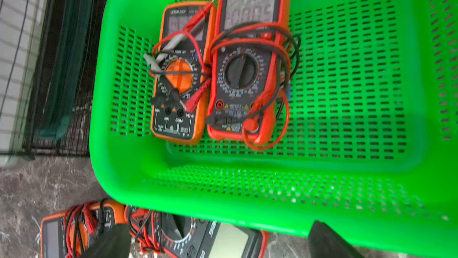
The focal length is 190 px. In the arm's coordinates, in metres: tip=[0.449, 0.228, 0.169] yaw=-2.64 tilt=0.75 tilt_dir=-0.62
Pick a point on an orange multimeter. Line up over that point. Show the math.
Orange multimeter: at (178, 73)
Spot straight below the gripper: (248, 210)
Error right in the image: about -0.091 m
Error up in the image: about 0.137 m
Image right, in the arm's axes = (cos(yaw), sin(yaw)) = (cos(-2.64), sin(-2.64)) = (-0.877, -0.481)
Image up, in the arm's axes = (-sin(yaw), cos(yaw)) = (0.481, -0.877)
Move = error right * image right + error up * image up = -0.091 * (-0.877, -0.481) + 0.137 * (0.481, -0.877) = (0.146, -0.076) m
Goal = tip + move = (0.449, 0.228) + (0.146, -0.076) = (0.595, 0.152) m
Distance to move = sqrt(0.146^2 + (-0.076)^2) = 0.165 m
Already lined up (within 0.02 m)? 0.165 >= 0.02, so no
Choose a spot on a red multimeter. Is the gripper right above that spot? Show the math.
Red multimeter: at (249, 57)
Spot straight below the gripper: (248, 210)
Error right in the image: about -0.002 m
Error up in the image: about 0.137 m
Image right, in the arm's axes = (cos(yaw), sin(yaw)) = (cos(-2.64), sin(-2.64)) = (-0.877, -0.481)
Image up, in the arm's axes = (-sin(yaw), cos(yaw)) = (0.481, -0.877)
Move = error right * image right + error up * image up = -0.002 * (-0.877, -0.481) + 0.137 * (0.481, -0.877) = (0.068, -0.119) m
Goal = tip + move = (0.449, 0.228) + (0.068, -0.119) = (0.517, 0.109) m
Distance to move = sqrt(0.068^2 + (-0.119)^2) = 0.137 m
Lined up (within 0.02 m)? 0.137 >= 0.02, so no
